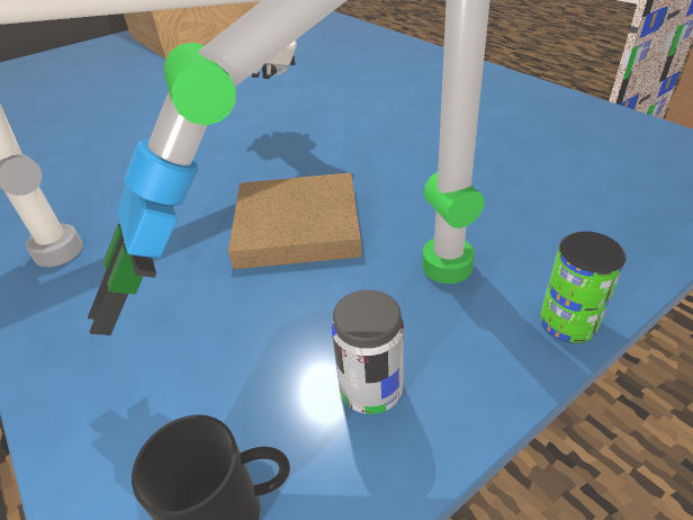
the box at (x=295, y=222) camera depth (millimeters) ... 740
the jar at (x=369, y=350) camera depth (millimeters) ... 464
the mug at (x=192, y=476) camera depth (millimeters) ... 481
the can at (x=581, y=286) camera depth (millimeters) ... 526
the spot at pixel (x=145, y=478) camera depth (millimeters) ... 414
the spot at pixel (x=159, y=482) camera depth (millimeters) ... 438
